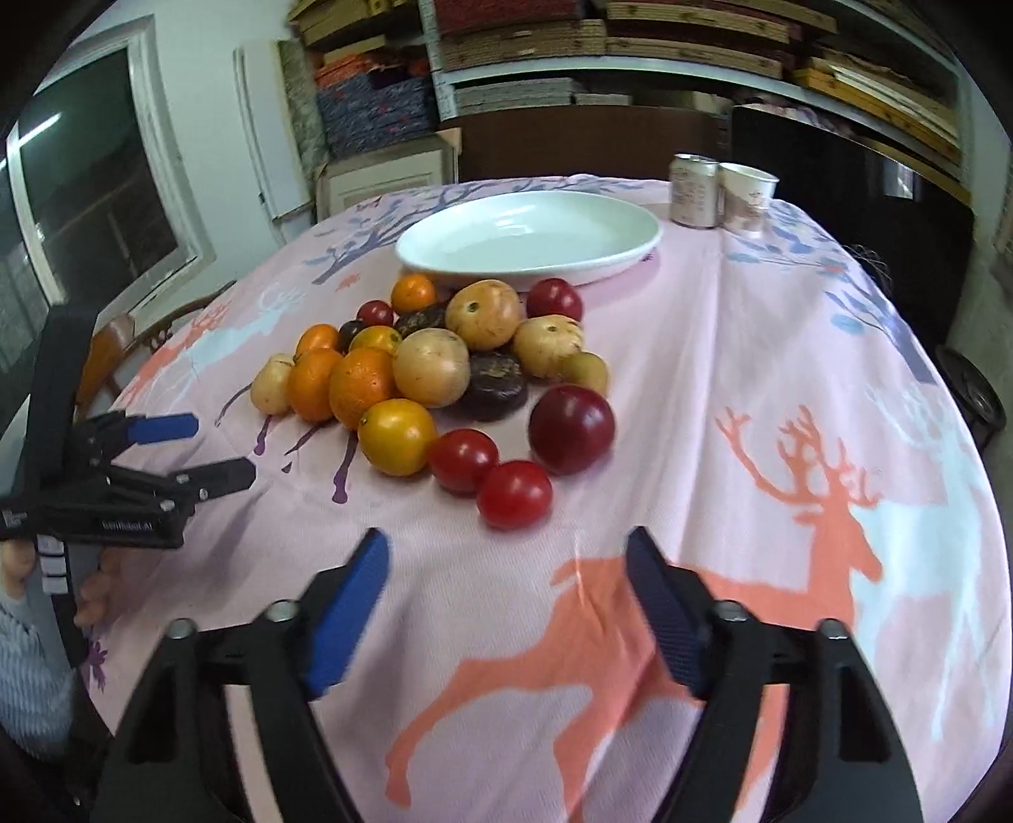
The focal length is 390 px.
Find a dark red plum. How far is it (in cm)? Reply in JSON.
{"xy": [570, 431], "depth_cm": 16.3}
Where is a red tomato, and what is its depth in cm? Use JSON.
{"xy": [515, 494], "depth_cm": 15.4}
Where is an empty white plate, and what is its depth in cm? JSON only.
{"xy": [526, 235], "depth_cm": 39.0}
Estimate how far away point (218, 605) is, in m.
0.145
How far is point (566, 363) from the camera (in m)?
0.203
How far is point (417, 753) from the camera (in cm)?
10.1
